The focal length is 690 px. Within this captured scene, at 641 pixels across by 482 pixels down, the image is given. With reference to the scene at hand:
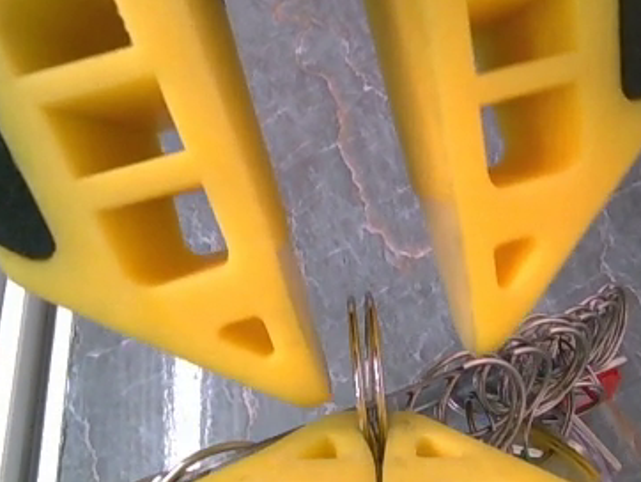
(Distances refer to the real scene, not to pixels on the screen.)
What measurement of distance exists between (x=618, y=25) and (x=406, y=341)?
0.615 ft

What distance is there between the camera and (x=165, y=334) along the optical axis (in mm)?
77

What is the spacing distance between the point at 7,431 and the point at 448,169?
24.2 cm

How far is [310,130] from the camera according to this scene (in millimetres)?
293

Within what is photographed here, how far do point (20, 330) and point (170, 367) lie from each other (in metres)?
0.067

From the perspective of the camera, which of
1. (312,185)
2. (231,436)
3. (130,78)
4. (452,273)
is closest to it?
(130,78)

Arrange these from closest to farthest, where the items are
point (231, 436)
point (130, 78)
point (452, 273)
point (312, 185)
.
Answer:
1. point (130, 78)
2. point (452, 273)
3. point (231, 436)
4. point (312, 185)

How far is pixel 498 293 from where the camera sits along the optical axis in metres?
0.079

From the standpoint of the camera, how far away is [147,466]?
246 millimetres

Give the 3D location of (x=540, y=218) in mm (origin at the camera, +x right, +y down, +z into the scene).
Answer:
(25, -2, 76)

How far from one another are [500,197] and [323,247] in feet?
0.642

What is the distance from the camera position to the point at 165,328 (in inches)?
3.03

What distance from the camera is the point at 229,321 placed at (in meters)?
0.078

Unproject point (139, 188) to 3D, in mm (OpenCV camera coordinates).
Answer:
(-18, -5, 70)

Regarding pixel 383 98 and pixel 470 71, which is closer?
pixel 470 71

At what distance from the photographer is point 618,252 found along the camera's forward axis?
24.3cm

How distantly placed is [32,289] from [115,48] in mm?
29

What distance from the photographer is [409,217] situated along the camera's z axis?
0.874 feet

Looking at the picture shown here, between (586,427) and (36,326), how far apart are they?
8.13 inches

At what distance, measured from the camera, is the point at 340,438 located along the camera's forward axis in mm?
84

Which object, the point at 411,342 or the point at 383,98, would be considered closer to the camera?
the point at 411,342

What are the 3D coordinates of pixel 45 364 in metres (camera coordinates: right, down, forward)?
(-0.103, 0.046, 0.274)
